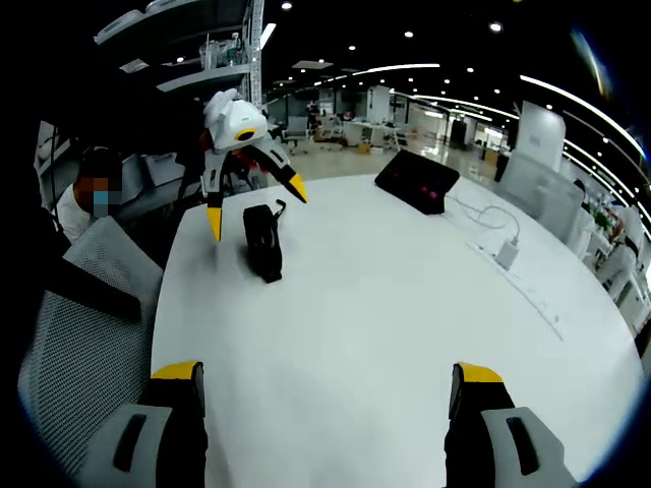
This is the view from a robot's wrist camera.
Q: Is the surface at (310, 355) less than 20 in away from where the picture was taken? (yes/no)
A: Yes
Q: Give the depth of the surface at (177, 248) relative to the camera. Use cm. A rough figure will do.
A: 37 cm
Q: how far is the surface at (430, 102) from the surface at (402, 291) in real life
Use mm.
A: 6250 mm
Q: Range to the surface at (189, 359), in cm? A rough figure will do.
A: 20 cm
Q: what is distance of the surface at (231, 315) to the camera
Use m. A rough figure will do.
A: 0.25 m
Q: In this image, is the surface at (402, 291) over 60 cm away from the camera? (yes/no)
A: No
